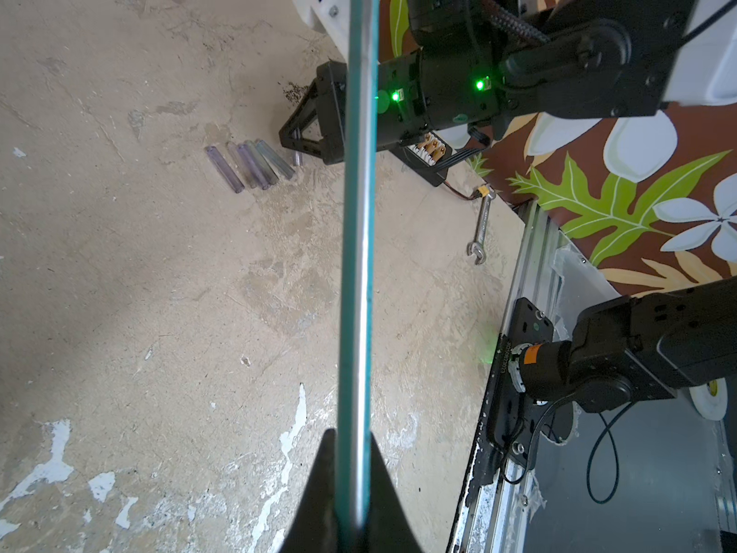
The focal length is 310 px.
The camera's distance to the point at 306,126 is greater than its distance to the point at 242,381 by 2 inches.
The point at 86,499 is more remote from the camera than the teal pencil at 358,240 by 5 inches.
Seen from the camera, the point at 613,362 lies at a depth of 12 inches.
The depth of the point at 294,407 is 10 inches.
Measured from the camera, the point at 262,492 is 9 inches away.
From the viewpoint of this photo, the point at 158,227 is 10 inches away.
